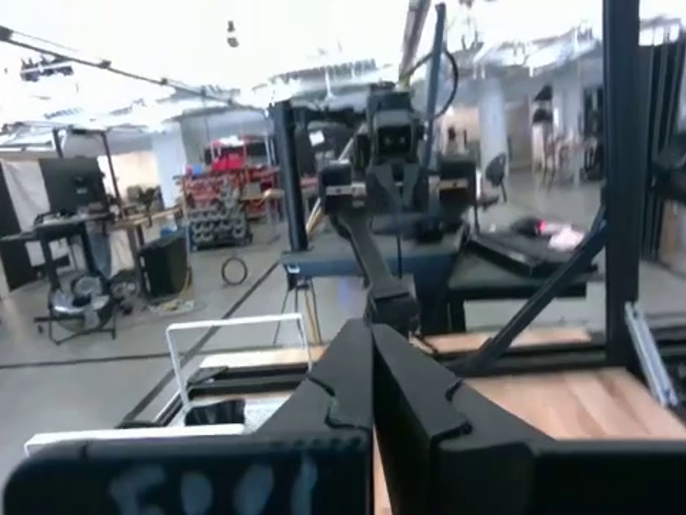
**I'd like the distance from the camera to the surface at column 42, row 412.**
About 259 centimetres.

**Let me check the distance from the surface at column 55, row 399 to the surface at column 109, row 265.**
About 178 centimetres.

**In this picture, how far from the camera is the surface at column 16, row 368?**
About 327 centimetres.

**What depth does the camera see the surface at column 246, row 215 at?**
About 517 centimetres.

**Distance of the surface at column 290, row 26 from the lens?**
About 445 centimetres.

**Depth estimate for the surface at column 55, row 399, please.**
About 273 centimetres.

**Can you tell how far the surface at column 109, row 265 is from the camera?**
About 426 centimetres.

**I want to know how far the surface at column 5, row 105 is from the camera.**
About 448 centimetres.

